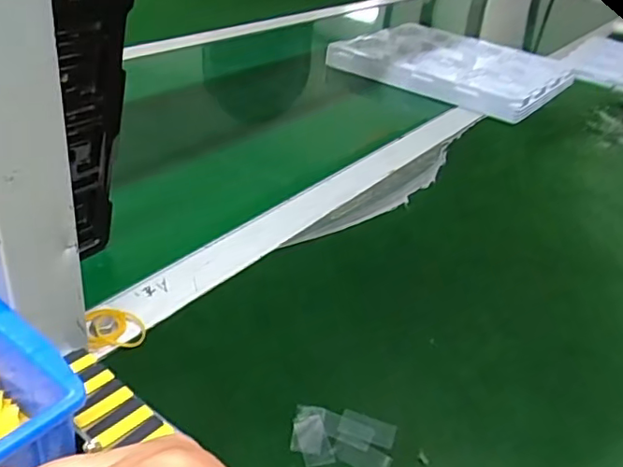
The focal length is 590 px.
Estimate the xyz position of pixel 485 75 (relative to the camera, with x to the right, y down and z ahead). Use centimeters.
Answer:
(25.7, -23.5, 87.2)

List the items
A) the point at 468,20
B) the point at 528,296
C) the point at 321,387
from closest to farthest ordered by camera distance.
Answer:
1. the point at 321,387
2. the point at 528,296
3. the point at 468,20

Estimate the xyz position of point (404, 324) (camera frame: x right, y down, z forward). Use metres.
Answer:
(0.067, 0.066, 0.425)

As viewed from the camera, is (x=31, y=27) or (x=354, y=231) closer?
(x=31, y=27)

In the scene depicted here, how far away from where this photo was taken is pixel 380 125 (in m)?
0.89

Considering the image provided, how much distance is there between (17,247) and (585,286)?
43.2 cm

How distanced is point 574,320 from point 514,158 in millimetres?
299

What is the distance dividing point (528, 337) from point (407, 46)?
63.2 centimetres

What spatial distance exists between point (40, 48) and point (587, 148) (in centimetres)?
66.2

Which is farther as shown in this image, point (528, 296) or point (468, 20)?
point (468, 20)

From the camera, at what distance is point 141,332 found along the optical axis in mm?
385

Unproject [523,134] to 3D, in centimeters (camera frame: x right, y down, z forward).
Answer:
(26.8, -12.5, 74.4)

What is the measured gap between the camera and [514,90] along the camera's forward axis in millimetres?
811

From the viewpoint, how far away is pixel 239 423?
1.117ft

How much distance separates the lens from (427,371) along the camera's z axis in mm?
388

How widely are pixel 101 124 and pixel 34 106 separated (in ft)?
0.41

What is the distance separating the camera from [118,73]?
1.217 ft

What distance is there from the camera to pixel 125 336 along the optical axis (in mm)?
378

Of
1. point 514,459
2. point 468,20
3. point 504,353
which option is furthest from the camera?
point 468,20

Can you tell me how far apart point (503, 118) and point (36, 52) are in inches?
25.16

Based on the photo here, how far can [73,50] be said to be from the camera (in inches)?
13.43

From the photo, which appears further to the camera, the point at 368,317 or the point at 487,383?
the point at 368,317

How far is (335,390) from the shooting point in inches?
14.37
